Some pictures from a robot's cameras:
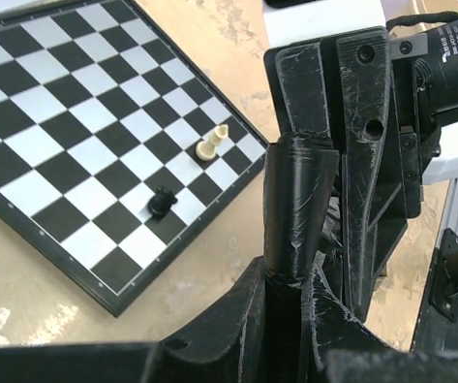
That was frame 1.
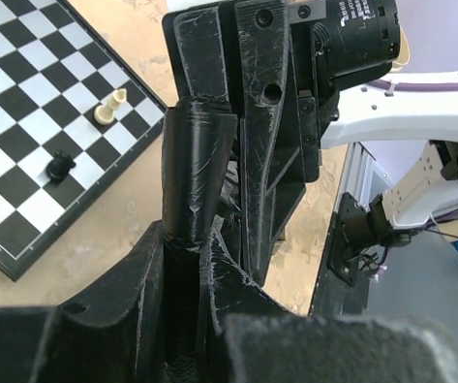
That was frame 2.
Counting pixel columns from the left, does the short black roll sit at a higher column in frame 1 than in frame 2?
yes
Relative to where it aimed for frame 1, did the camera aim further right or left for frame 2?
right
